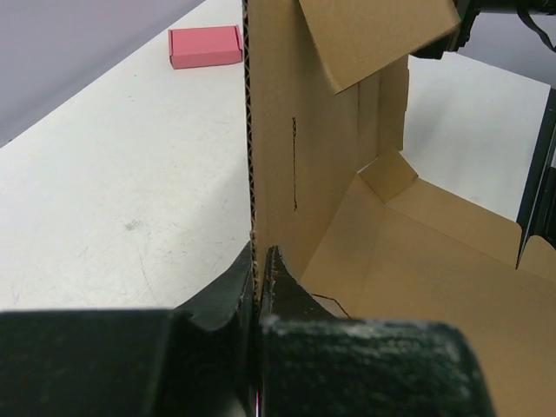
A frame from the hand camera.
I need the actual distance from point [167, 282] to point [428, 142], not the on-screen one. (Unit: cm) Roughly is fine. Answer in JSON.
Answer:
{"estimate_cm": 44}
I need the actual distance from point [410, 18] to point [422, 241], not the on-screen one. (Unit: cm) Roughly is fine. Answer in JSON.
Answer:
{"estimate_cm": 35}
I need the actual distance from point [175, 195] to point [198, 202], not the on-screen one. (Unit: cm) Roughly is fine. Answer in JSON.
Answer:
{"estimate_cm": 4}
What depth does the camera see point [167, 282] at? (Unit: cm) Roughly is fine. Answer in JSON.
Answer:
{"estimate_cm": 41}
Can you tell me which is farther away, point [198, 202] or point [428, 142]? Answer in JSON.
Answer:
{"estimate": "point [428, 142]"}
From where this photo was taken, how far away is point [410, 18]? (Unit: cm) Roughly is fine. Answer in JSON.
Answer:
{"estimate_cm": 14}
How far away from the viewer does point [479, 223] sit? (Unit: cm) Roughly is fine. Answer in JSON.
Answer:
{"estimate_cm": 46}
